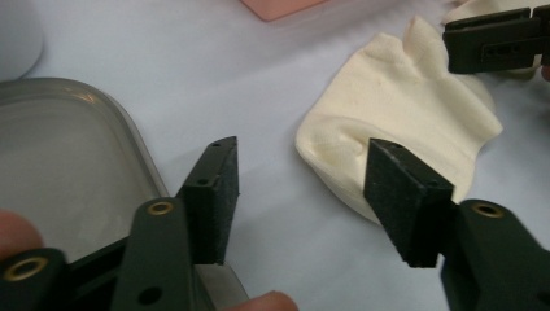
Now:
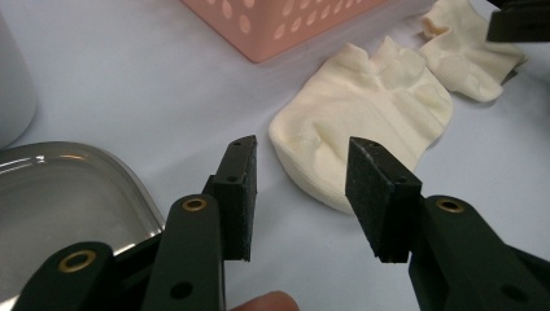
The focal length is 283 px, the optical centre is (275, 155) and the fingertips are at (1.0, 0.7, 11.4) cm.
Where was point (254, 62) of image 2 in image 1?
[265, 21]
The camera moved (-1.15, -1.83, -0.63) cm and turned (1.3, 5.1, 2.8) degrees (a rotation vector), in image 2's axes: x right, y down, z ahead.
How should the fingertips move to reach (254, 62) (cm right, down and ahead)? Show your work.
Same point in image 1: (265, 21)
Lens distortion: small
With the camera's turn undone = (265, 21) rotated by (-1.3, -5.1, -2.8) degrees = (233, 29)
Disparity in y = 29 - 62 = -33 px
Pixels from centre = 29 - 155 = -126 px
Depth = (focal length * move down - pixels from centre * move ahead) / disparity = (283 * (-1.83) - (-126) * (-0.63)) / (-33) = (-517.89 - 79.38) / (-33) = -597.27 / (-33) = 18.1 cm
Right of the camera = (x - centre x) * depth / focal length = (254 - 275) * 18.1 / 283 = -1.3 cm
Down from the camera = (y - centre y) * depth / focal length = (62 - 155) * 18.1 / 283 = -5.9 cm
Offset = (right, down, depth) - fingertips = (-1.3, -5.9, 18.1) - (1.0, 0.7, 11.4) = (-2.3, -6.6, 6.7) cm
Between the fingers? no
